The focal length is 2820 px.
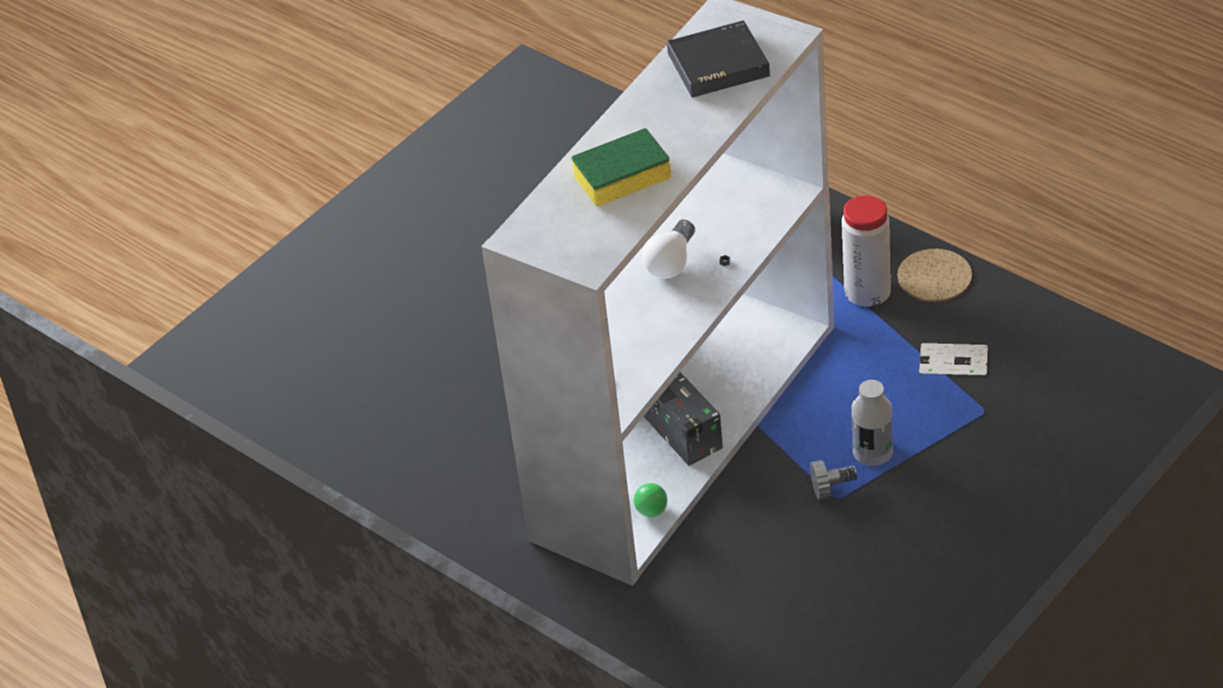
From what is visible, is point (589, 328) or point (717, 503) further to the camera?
point (717, 503)

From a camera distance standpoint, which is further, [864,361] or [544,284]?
[864,361]

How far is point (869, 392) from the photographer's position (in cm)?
347.0

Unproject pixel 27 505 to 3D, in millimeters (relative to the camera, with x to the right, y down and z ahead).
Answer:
(-926, 257, 4464)

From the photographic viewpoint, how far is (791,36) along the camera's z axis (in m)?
3.358

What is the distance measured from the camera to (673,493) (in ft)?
11.527

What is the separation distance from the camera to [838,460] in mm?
3549

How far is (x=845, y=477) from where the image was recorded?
3.492 meters

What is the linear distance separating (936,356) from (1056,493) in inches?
10.95

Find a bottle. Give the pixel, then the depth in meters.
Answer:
(872, 424), 3.484 meters

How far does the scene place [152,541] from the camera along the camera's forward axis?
11.837ft

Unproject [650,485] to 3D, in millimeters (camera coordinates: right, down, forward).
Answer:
(48, 174, 3471)

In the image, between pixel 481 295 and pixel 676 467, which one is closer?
pixel 676 467

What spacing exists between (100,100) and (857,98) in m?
1.386

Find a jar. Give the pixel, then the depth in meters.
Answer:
(866,251), 3.659 meters

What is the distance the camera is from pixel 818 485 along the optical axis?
3.474m

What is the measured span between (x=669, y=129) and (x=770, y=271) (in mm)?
481

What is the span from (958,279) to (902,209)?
1.032m

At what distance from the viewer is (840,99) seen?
16.391 feet
